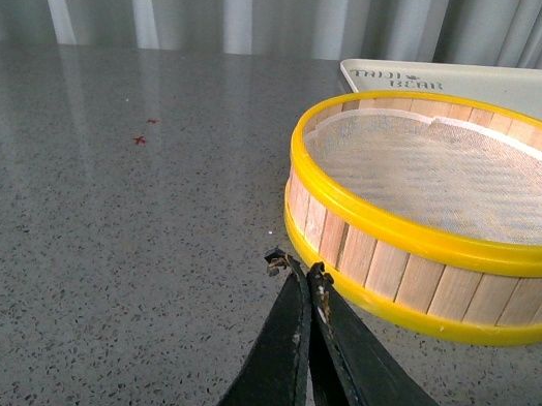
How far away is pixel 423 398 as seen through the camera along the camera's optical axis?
63 mm

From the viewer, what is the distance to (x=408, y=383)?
0.215ft

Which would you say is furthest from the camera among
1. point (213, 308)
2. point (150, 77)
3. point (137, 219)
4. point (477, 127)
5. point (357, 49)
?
point (357, 49)

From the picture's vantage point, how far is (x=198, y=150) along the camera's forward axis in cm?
39.6

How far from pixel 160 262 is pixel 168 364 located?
0.08 meters

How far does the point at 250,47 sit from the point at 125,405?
606mm

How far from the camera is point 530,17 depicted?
25.61 inches

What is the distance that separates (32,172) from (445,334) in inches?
13.24

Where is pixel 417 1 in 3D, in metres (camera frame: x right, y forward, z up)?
(0.230, 0.646, 0.317)

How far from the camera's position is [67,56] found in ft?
2.08

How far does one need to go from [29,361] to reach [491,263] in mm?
230

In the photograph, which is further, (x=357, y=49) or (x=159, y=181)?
(x=357, y=49)

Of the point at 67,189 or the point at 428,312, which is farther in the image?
the point at 67,189

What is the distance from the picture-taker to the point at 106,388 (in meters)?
0.19

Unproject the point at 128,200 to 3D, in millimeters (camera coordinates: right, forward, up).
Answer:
(-111, 320, 2)

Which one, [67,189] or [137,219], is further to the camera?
[67,189]

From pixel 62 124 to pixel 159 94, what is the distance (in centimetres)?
13.0

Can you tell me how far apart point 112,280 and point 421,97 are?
299 millimetres

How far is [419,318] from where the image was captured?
227 mm

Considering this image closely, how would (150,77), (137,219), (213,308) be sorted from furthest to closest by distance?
(150,77), (137,219), (213,308)

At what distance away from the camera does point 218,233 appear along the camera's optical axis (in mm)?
294

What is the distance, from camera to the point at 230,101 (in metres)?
0.51

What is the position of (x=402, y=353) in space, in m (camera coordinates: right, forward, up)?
(0.070, 0.222, -0.081)
